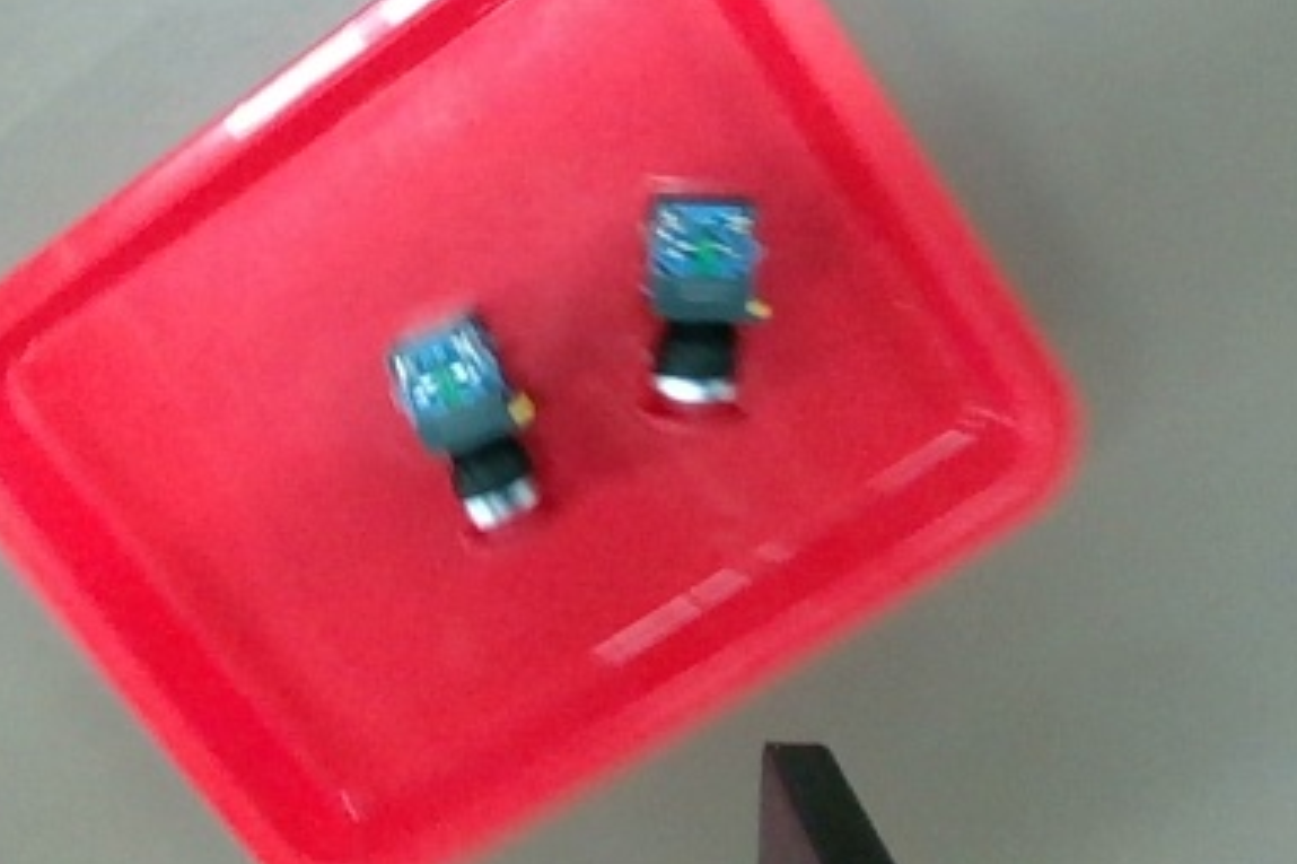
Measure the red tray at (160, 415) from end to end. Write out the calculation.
Real span ≈ 32.4 cm
Edges: (109, 670), (895, 120)
Span in the image = √((895 − 109)² + (670 − 120)²) = 959 px
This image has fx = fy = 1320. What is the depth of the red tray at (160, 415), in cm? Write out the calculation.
Depth = focal length × real span / span in the image = 1320 × 32.4 / 959 = 44.6 cm
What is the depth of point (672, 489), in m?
0.461
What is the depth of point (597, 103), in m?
0.433
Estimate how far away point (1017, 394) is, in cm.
42.5
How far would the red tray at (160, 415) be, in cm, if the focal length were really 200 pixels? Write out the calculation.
Depth = focal length × real span / span in the image = 200 × 32.4 / 959 = 6.8 cm
